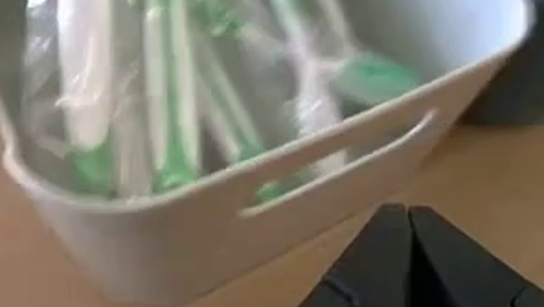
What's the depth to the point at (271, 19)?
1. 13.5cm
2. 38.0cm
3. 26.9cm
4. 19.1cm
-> 4
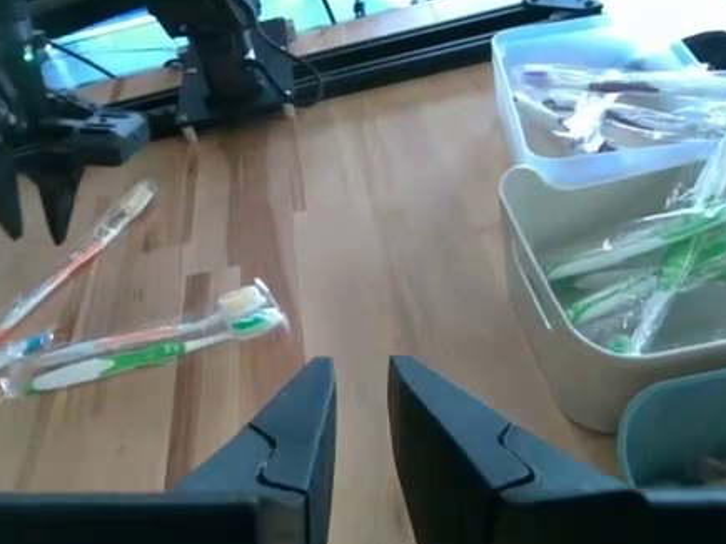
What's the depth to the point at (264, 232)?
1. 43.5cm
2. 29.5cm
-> 1
